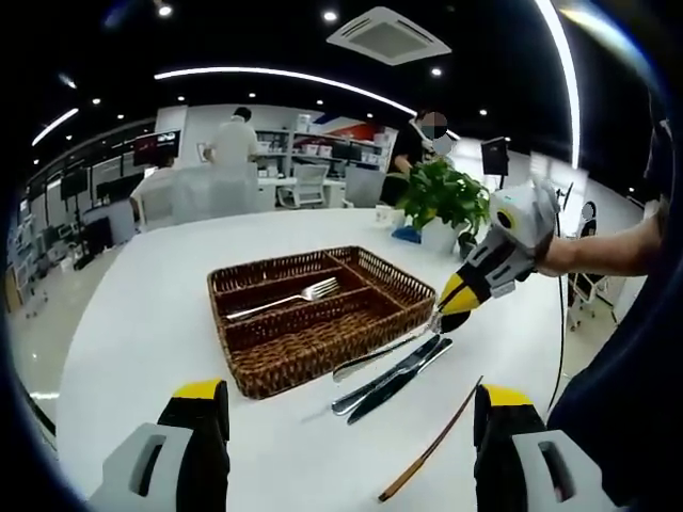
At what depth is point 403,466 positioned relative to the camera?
161 mm

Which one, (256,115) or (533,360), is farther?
(256,115)

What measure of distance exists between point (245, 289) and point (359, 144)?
5.07 m

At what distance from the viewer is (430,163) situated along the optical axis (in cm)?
70.1

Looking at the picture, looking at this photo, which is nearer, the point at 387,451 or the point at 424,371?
the point at 387,451

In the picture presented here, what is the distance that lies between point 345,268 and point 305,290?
0.294 feet

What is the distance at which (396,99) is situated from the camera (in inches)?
128.88

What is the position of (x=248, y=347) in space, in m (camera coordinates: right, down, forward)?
(-0.143, 0.096, 0.270)

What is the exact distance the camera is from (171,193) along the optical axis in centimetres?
72.2

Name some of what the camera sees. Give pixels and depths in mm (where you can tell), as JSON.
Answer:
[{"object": "slim silver utensil", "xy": [379, 355]}, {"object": "thin brown chopstick", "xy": [432, 448], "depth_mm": 178}, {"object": "white table", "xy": [160, 288], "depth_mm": 351}, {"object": "brown wicker basket", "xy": [310, 325], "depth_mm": 326}, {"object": "potted plant", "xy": [448, 203], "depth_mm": 627}]

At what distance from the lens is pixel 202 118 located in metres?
2.78

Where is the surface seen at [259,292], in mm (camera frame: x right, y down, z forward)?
(-153, 28, 344)

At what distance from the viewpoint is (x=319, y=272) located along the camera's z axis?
407mm

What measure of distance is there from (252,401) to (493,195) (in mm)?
358

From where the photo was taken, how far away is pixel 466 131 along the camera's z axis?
3908 mm

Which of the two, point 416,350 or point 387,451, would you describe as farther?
point 416,350

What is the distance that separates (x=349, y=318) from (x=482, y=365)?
234 millimetres

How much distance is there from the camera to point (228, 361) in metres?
0.19
